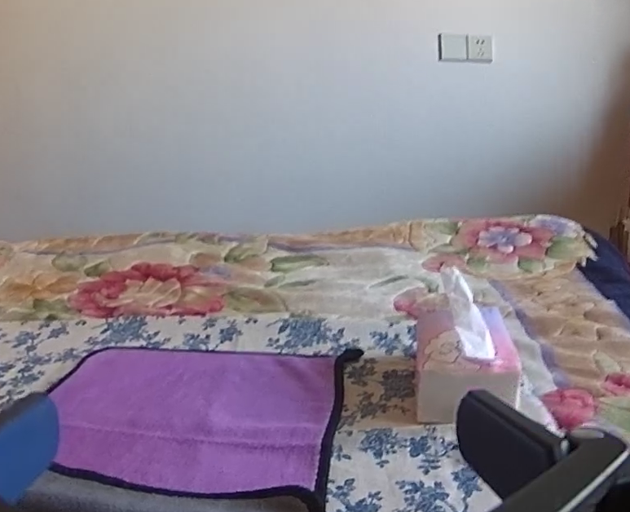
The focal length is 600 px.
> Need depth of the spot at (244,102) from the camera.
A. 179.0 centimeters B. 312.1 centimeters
A
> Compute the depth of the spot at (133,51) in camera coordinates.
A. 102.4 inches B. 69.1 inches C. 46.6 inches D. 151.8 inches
B
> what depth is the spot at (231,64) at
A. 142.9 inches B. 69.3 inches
B
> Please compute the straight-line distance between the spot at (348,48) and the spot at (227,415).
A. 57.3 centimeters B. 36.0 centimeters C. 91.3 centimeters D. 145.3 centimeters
D
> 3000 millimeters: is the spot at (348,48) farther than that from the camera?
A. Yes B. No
B
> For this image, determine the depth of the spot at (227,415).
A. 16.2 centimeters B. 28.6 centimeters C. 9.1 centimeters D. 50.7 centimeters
D
